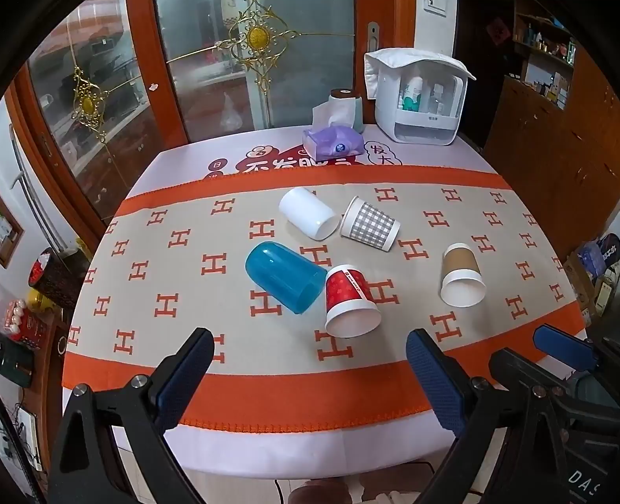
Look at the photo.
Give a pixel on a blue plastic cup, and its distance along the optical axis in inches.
(283, 277), 12 in
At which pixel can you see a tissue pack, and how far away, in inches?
(334, 145), 21 in
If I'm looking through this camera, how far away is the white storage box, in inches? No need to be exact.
Roughly 21 in.
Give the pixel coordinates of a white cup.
(308, 213)
